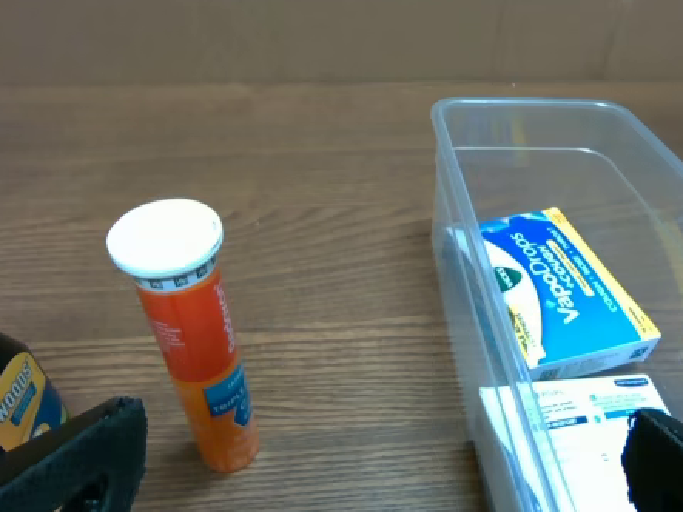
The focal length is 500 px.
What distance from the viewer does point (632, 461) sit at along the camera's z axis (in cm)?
8.9

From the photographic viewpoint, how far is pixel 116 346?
0.988 ft

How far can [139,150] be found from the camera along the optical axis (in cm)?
46.6

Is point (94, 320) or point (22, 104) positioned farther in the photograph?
point (22, 104)

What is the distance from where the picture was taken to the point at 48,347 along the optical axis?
30.1 cm

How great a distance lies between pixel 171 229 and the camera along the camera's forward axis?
162 mm

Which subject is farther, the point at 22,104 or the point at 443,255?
the point at 22,104

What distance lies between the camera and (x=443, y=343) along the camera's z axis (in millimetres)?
299

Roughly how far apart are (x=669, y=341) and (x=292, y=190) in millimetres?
294

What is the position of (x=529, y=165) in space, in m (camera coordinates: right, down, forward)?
(0.132, -0.063, 0.340)

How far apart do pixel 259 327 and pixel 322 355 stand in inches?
1.74

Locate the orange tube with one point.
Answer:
[185, 333]

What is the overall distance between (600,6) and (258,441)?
57.9 centimetres

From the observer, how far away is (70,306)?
0.324m

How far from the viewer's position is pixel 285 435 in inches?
10.13

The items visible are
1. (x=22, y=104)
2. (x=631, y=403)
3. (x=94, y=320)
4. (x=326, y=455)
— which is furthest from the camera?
(x=22, y=104)

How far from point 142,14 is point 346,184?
0.299 meters

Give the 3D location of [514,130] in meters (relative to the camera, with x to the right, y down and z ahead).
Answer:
(0.114, -0.083, 0.322)
